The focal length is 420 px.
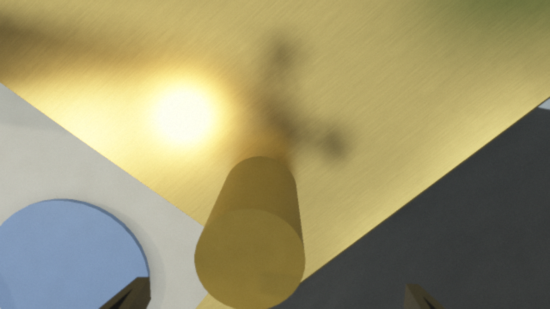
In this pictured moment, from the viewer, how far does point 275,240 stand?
0.532ft

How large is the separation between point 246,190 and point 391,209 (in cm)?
11.0

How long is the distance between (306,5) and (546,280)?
1.798 ft

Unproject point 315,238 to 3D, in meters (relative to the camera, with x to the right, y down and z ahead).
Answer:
(0.025, 0.052, 0.256)

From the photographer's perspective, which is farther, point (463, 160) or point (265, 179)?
point (463, 160)

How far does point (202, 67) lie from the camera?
23.4 centimetres

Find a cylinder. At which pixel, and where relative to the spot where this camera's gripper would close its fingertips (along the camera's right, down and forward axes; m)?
(253, 238), offset (-0.009, -0.017, 0.012)

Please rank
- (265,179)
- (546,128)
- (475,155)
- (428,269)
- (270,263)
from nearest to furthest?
1. (270,263)
2. (265,179)
3. (428,269)
4. (546,128)
5. (475,155)

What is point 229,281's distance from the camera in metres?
0.166

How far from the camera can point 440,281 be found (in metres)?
0.703

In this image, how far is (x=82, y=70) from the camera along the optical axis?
235 millimetres

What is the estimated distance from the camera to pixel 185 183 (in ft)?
0.817

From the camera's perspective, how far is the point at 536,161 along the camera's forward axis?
2.572ft

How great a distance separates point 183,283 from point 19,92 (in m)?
0.150

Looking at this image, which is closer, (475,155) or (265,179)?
(265,179)

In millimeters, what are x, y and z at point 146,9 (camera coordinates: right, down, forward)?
(-70, -80, 227)

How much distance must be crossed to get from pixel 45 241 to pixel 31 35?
12.2 centimetres

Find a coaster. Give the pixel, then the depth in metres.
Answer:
[66, 257], 0.256 metres

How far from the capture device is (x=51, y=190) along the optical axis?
0.824ft
